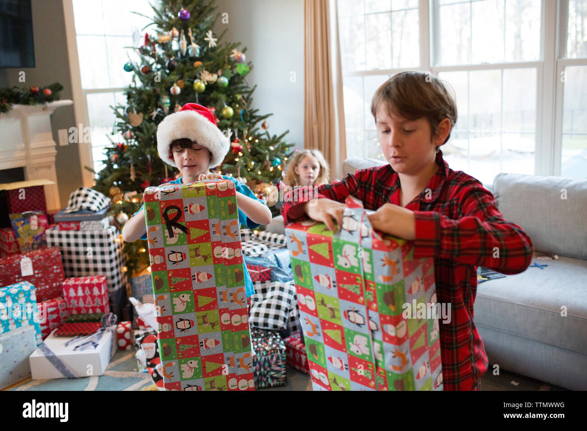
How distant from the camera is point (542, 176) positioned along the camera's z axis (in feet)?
9.95

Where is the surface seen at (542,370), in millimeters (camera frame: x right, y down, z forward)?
(1147, 713, 2432)

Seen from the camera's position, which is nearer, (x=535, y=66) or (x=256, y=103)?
(x=535, y=66)

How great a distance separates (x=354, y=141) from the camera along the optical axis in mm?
4402

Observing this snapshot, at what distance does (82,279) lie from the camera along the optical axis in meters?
3.19

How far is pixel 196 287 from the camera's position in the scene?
1210 millimetres

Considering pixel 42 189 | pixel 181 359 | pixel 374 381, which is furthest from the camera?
pixel 42 189

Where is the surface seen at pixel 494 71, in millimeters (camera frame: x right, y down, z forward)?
(1350, -974, 3559)

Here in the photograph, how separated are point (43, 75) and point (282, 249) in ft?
7.71

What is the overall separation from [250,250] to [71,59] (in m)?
2.22

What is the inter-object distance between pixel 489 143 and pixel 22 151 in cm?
333

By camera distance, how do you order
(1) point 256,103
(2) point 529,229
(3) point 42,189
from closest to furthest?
(2) point 529,229, (3) point 42,189, (1) point 256,103

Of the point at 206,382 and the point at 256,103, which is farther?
the point at 256,103

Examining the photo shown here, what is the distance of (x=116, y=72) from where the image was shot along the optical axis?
4.42 meters

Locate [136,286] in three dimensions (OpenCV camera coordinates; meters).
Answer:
(-1.01, 0.46, 3.41)

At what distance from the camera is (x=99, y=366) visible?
2.82m

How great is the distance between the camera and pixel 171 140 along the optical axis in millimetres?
1758

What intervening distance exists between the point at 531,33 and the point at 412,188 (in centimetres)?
284

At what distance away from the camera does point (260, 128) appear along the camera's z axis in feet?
15.1

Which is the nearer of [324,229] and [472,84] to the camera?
[324,229]

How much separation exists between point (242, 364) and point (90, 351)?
186 cm

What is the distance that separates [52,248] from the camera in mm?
3279

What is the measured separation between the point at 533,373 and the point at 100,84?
3.77 metres
